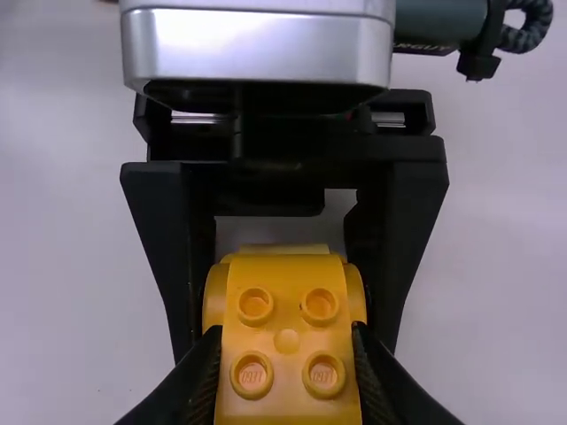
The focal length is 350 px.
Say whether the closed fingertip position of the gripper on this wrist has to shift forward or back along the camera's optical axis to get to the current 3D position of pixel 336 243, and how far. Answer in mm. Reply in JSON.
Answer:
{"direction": "forward", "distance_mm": 66}

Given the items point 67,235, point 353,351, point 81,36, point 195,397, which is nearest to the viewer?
point 195,397

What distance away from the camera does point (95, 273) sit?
0.153 m

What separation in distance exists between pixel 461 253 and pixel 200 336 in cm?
12.0

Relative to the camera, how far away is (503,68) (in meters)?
0.248

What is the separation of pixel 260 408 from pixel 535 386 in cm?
10.9

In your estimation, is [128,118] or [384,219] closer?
[384,219]

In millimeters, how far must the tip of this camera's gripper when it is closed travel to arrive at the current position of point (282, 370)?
14

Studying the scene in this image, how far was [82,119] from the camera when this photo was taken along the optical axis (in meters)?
0.216

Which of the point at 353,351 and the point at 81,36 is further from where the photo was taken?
the point at 81,36

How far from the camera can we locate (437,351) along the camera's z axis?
0.132 metres

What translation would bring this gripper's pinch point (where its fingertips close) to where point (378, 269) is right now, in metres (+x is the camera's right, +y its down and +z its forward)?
(0.028, -0.019, 0.011)

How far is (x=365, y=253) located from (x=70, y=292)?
0.125m

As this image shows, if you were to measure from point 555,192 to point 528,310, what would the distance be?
7.5 cm

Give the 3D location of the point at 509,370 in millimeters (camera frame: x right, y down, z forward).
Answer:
(84, 58, 128)

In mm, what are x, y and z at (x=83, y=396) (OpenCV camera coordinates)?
(-73, 65, 124)

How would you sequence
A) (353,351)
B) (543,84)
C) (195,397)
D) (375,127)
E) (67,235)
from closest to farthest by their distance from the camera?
(195,397) < (353,351) < (375,127) < (67,235) < (543,84)

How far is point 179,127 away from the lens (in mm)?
102

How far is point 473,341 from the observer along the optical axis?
135 mm

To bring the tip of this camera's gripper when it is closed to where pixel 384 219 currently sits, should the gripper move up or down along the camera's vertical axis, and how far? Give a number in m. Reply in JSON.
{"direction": "up", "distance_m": 0.034}

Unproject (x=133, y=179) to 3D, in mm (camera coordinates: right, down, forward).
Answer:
(-41, -10, 94)

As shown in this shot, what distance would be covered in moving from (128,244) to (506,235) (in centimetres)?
17.8

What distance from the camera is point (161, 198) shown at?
0.096 meters

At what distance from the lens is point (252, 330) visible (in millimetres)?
86

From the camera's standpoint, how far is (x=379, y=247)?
0.106 meters

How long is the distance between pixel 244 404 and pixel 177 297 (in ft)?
0.121

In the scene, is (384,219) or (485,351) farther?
(485,351)
